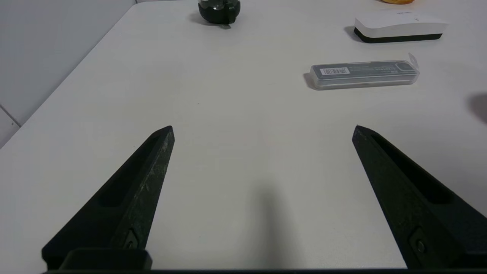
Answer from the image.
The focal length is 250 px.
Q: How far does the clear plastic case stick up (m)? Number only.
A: 0.017
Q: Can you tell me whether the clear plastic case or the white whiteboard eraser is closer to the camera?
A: clear plastic case
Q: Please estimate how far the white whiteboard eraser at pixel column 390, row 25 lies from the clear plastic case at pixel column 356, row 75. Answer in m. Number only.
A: 0.134
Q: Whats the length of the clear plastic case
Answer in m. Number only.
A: 0.128
